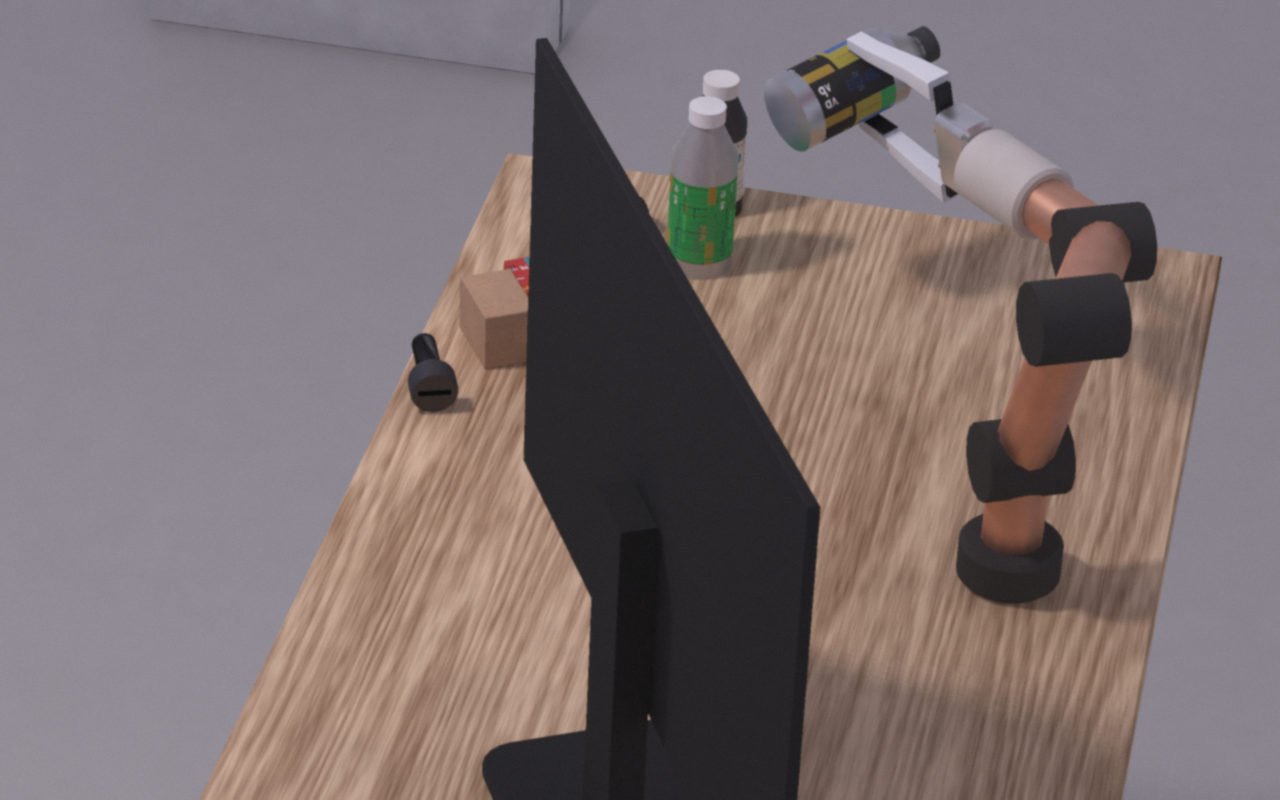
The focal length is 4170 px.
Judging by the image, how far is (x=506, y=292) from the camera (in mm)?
3319

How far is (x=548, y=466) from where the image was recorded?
292.7cm

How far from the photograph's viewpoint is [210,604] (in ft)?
14.958

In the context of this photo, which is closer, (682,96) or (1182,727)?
(1182,727)

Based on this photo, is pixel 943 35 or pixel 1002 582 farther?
pixel 943 35

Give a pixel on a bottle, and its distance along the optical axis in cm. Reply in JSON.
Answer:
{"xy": [839, 89], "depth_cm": 331.2}

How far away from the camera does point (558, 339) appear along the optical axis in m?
2.852

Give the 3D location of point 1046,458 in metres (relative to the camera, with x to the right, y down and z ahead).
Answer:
(0.294, 0.042, 3.019)

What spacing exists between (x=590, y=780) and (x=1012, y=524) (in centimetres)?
42.2

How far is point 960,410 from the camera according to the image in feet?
10.808

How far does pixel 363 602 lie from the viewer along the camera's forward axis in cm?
305.4

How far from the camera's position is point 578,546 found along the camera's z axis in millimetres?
2876

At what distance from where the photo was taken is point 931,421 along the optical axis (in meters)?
3.280

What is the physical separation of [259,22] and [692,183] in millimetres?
2302

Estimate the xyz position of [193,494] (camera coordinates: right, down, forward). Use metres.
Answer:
(-0.506, 0.107, 4.729)

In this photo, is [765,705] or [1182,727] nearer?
[765,705]

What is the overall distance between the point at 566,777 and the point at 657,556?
26.1cm

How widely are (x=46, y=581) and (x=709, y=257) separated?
4.565 feet

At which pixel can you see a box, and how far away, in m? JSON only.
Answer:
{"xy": [494, 317], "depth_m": 3.290}
